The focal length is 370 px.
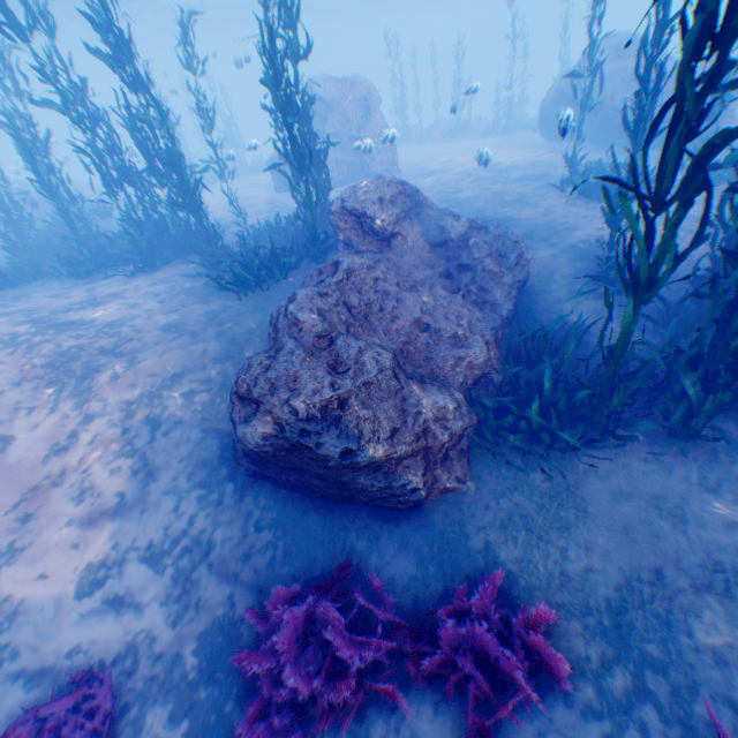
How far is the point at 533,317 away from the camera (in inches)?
278

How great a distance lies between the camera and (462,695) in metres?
3.59

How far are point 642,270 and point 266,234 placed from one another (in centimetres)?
1093

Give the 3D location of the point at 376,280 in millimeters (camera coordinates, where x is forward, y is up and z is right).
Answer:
(6270, 1499, 127)

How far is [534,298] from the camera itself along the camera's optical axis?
733 centimetres

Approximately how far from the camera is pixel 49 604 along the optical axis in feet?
15.8

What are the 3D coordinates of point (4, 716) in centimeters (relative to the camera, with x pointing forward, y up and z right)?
(420, -396, -416)

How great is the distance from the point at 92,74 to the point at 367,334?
73213 millimetres

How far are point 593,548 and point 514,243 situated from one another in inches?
205

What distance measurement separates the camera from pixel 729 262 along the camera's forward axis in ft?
12.2

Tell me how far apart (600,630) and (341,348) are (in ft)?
13.5

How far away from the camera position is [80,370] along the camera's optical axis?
272 inches

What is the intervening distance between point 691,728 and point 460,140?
31833 millimetres

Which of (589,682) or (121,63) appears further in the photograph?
(121,63)

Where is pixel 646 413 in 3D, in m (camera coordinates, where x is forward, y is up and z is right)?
(5.14, -0.62, 3.86)

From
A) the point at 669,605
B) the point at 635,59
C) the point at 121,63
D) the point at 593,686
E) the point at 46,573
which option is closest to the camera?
the point at 593,686

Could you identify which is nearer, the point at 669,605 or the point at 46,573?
the point at 669,605

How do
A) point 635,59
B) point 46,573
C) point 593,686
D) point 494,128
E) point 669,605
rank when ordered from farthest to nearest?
point 494,128
point 635,59
point 46,573
point 669,605
point 593,686

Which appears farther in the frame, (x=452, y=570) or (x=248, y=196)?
(x=248, y=196)

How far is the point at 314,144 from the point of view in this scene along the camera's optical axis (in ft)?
31.9

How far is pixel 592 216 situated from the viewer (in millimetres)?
9305

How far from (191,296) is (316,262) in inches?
124

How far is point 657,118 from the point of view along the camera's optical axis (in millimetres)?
3260
